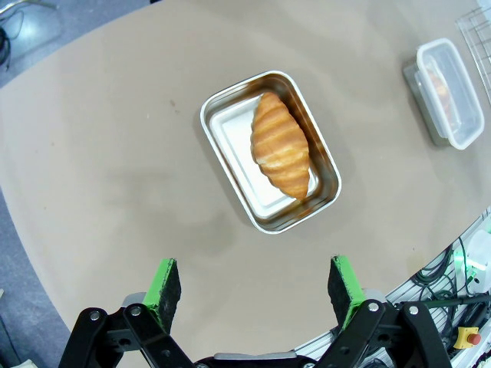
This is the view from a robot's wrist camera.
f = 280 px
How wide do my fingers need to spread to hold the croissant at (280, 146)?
I'd say 7.0 centimeters.
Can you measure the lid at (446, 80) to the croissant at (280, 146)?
That's roughly 39.8 centimeters.
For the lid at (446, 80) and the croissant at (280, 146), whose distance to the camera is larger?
The lid is further.
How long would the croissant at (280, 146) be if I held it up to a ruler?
Around 11.7 centimeters long.
